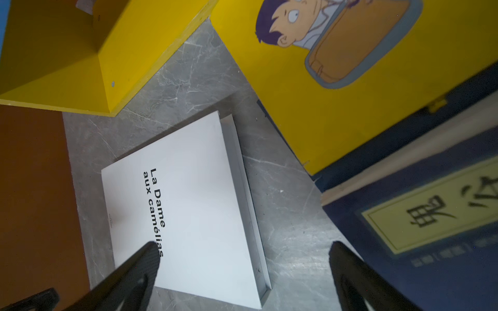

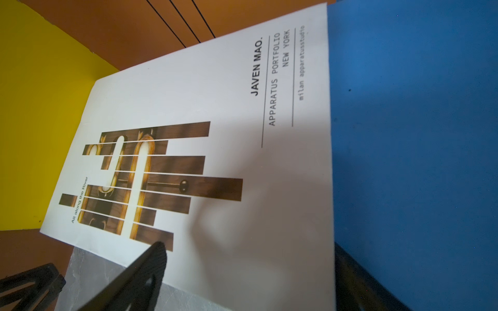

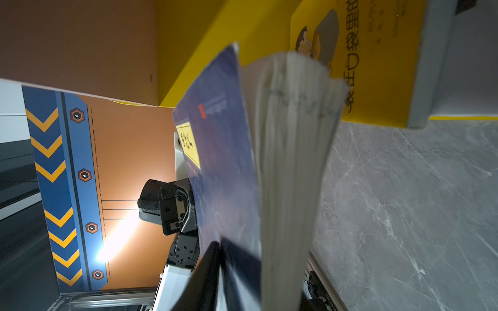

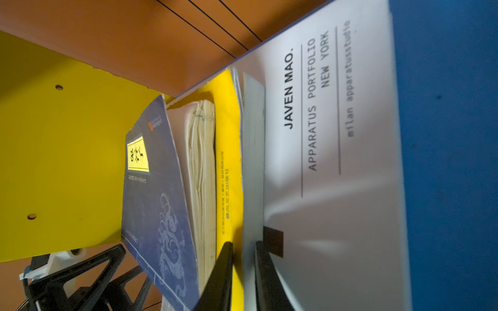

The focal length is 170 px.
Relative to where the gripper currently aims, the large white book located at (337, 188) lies 1.7 inches right and 1.6 inches up.
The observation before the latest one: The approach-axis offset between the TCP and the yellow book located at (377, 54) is 3.1 inches.
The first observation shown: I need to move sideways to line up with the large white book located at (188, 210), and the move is 2.3 inches left.
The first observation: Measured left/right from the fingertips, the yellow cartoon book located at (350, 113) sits 2.4 inches right.
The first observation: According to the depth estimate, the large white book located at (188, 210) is 7.5 inches from the camera.
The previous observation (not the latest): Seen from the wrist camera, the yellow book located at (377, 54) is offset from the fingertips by 3.9 inches right.
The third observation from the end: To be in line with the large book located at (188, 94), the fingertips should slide 1.7 inches left.
